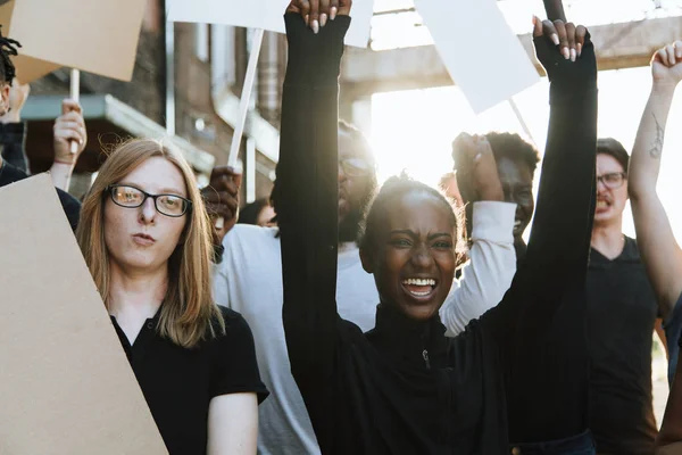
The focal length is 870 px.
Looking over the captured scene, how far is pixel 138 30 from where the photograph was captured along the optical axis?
2555 millimetres

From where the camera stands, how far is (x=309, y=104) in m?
1.57

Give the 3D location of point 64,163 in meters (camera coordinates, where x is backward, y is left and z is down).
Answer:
(-2.61, 0.83, -0.19)

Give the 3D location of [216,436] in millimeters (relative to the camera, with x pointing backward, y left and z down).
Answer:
(-1654, 235, 395)

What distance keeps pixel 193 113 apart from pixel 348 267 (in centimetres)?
756

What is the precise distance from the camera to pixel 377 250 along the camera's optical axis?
6.09 feet

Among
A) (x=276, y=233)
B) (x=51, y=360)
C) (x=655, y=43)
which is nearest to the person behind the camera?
(x=51, y=360)

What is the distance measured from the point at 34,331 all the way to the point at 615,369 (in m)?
1.58

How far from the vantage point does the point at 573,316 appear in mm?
1943

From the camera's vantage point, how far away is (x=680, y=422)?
4.88 ft

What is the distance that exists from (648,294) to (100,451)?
1678 millimetres

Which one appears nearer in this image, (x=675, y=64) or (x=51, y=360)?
(x=51, y=360)

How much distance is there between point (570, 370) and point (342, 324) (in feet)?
1.91

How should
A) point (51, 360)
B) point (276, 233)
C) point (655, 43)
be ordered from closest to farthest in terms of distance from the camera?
1. point (51, 360)
2. point (276, 233)
3. point (655, 43)

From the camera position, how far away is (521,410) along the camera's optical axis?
190 cm

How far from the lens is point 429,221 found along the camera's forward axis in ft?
6.07

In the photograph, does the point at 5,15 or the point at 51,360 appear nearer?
the point at 51,360

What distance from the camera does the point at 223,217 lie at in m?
2.43

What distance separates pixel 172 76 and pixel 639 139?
7217 mm

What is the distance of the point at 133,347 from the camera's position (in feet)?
5.57

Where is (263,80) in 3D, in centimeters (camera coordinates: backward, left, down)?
(-1273, 113, -214)

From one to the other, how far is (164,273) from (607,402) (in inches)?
50.5

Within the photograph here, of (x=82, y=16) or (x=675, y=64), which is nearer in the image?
(x=675, y=64)
